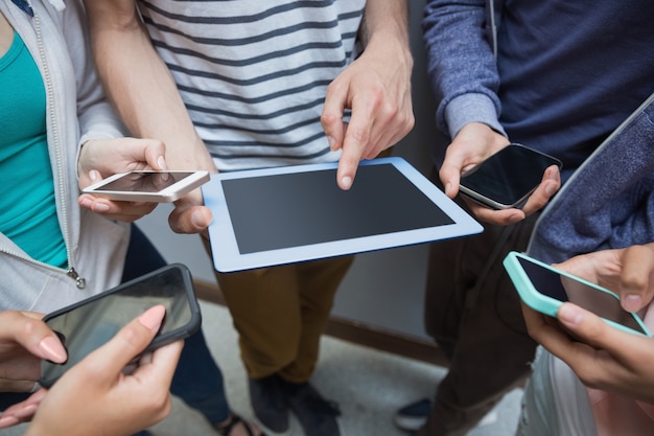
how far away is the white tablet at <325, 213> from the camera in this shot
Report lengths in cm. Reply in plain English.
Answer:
From where the picture was taken, the white tablet at <325, 213> is about 48.2 centimetres away.
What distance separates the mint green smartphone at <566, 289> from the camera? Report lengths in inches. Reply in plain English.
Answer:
In camera coordinates, the mint green smartphone at <566, 289> has a depth of 15.7 inches.
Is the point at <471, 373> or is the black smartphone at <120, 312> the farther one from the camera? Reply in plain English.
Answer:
Comparing how far the point at <471, 373> and the black smartphone at <120, 312> are from the camera, the farther is the point at <471, 373>.
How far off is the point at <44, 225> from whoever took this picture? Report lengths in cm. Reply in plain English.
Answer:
The point at <44, 225> sits 48.9 centimetres from the camera.
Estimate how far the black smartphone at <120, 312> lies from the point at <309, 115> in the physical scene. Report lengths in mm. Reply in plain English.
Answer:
The Euclidean distance from the point at <309, 115> to the black smartphone at <120, 312> measures 281 millimetres.
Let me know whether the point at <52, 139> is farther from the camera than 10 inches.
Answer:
yes
